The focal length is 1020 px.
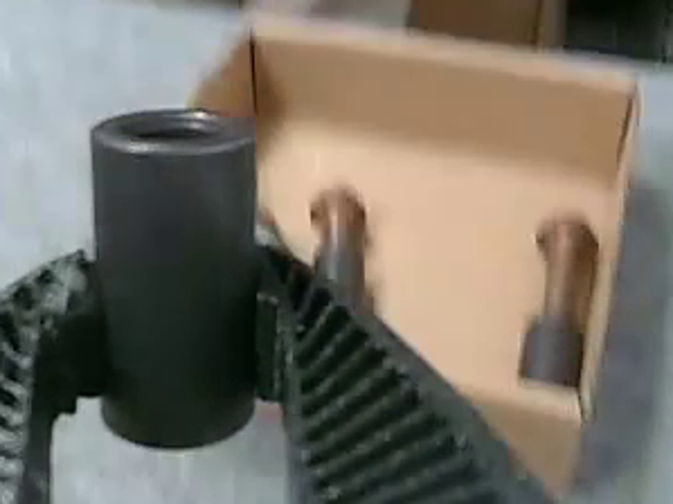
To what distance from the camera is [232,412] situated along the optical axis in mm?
132

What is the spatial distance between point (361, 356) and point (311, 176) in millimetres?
282

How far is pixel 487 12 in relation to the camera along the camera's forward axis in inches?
44.38

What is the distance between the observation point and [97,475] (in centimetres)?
30.7

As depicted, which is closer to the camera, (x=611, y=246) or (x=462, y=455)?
(x=462, y=455)

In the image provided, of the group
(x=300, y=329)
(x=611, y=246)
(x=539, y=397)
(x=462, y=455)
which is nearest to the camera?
(x=462, y=455)

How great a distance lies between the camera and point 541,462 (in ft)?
0.957

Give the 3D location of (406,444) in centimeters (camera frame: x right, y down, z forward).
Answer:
(0.7, 1.8, 10.3)

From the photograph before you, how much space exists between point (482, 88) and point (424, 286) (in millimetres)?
83

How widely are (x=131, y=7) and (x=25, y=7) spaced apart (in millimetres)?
55

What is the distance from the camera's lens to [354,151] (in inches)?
15.82

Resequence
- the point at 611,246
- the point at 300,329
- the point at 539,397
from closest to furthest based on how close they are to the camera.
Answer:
the point at 300,329, the point at 539,397, the point at 611,246

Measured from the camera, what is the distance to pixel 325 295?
127 mm

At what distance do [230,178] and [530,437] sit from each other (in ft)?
0.603

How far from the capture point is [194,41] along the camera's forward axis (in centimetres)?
46.6

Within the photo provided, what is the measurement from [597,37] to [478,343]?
0.977 m

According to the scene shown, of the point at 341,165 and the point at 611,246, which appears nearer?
the point at 611,246

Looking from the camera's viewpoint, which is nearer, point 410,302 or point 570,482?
point 570,482

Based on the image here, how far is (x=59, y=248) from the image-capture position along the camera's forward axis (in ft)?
1.223

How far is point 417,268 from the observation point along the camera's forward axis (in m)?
0.358

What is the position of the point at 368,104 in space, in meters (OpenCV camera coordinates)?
(0.013, -0.058, 0.404)

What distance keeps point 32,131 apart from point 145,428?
319mm

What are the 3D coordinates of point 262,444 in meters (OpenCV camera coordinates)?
(-0.023, 0.057, 0.313)
